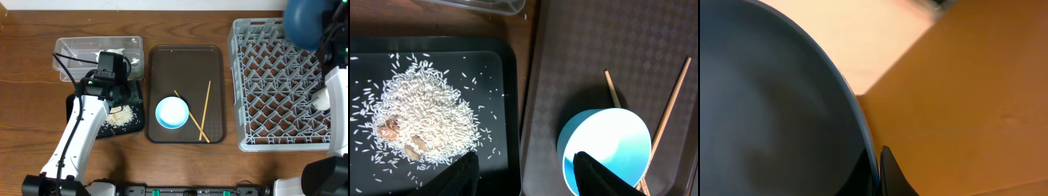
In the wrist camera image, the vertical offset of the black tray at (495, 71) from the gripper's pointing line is 0.009 m up.
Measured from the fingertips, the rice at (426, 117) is 0.139 m away.
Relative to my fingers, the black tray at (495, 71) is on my left.
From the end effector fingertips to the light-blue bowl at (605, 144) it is 0.202 m.
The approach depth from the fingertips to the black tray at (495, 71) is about 0.131 m.
